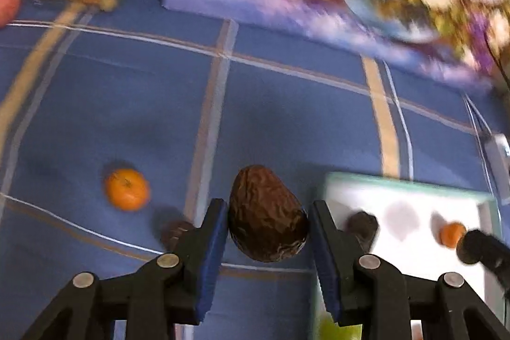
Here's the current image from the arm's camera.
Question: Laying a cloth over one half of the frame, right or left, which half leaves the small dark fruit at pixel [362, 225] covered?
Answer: right

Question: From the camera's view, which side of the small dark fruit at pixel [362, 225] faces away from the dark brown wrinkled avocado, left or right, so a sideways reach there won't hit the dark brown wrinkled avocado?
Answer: right

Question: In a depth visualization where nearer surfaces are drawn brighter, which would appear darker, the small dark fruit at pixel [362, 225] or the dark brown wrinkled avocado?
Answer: the small dark fruit

